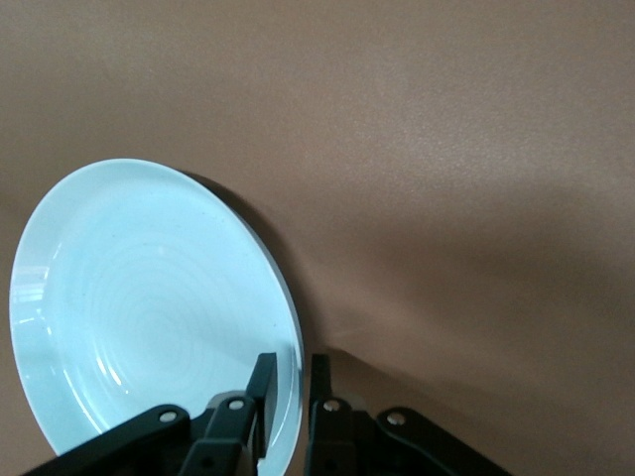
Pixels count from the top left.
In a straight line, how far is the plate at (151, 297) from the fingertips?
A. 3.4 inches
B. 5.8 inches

A. 3.4 inches

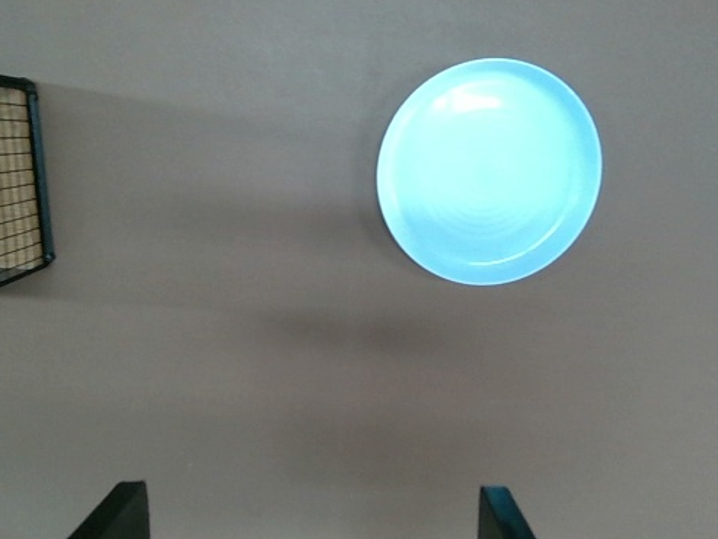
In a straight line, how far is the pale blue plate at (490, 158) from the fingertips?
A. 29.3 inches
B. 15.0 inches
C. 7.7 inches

B. 15.0 inches

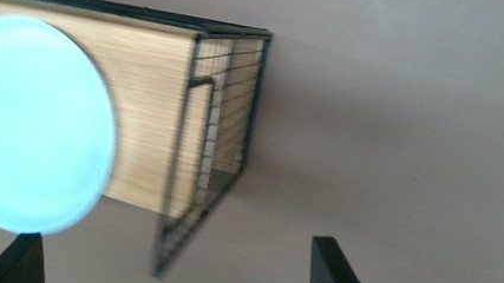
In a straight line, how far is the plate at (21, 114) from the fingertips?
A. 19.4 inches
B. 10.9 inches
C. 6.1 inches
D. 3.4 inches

B. 10.9 inches

